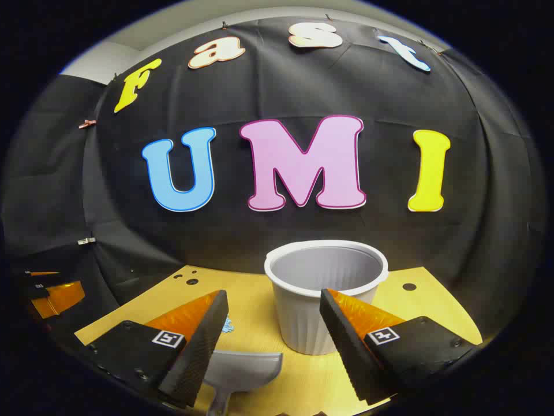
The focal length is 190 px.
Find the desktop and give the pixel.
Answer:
(436, 305)

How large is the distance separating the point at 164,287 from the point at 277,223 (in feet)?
1.771

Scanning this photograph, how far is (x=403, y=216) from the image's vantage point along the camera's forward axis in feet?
1.598

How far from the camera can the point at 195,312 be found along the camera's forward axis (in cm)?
9.6

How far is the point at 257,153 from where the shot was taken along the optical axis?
20.68 inches

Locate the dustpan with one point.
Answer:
[244,369]

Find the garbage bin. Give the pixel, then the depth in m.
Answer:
(304, 312), 0.234 m

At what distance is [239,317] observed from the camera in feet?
1.431

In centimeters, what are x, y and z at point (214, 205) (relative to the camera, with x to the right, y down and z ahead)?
(-20.8, -0.8, 59.5)

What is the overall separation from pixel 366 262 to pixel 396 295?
0.898 ft

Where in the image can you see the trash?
(228, 326)

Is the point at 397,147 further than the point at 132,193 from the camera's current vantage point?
No

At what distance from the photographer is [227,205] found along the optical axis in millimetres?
588

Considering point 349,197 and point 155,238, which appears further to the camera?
point 155,238

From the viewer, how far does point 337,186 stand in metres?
0.508

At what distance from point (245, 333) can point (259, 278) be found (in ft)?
0.973

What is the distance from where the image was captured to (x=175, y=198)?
60.1 cm

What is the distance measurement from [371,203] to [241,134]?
459mm

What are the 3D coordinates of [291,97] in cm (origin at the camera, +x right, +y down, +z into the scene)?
(4.6, -37.8, 46.5)

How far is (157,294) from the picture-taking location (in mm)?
511
